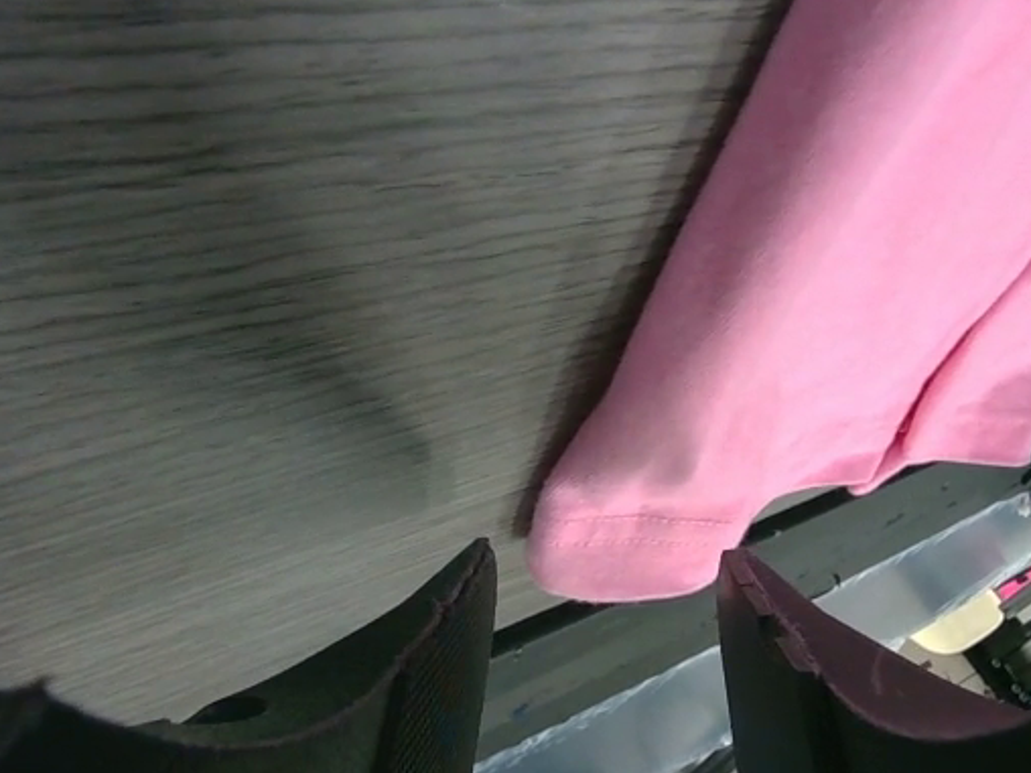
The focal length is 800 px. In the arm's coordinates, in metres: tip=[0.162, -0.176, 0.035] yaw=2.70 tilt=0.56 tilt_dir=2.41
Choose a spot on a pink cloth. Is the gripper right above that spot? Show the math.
Pink cloth: at (977, 159)
Going straight down, the gripper lands at: (562, 479)
Gap right in the picture ≈ 0.085 m
Gap up in the picture ≈ 0.045 m
Picture right, in the arm's axes = (cos(yaw), sin(yaw)) = (cos(2.70), sin(2.70)) = (-0.904, 0.427)
Picture up, in the arm's axes = (-sin(yaw), cos(yaw)) = (-0.427, -0.904)
Move = gap right × picture right + gap up × picture up = 0.085 × (-0.904, 0.427) + 0.045 × (-0.427, -0.904) = (-0.096, -0.004) m
Target = tip + move = (0.162, -0.176) + (-0.096, -0.004) = (0.066, -0.180) m
Length of the move = √((-0.096)² + (-0.004)²) = 0.096 m
Lined up (within 0.02 m)? 0.096 ≥ 0.02, so no
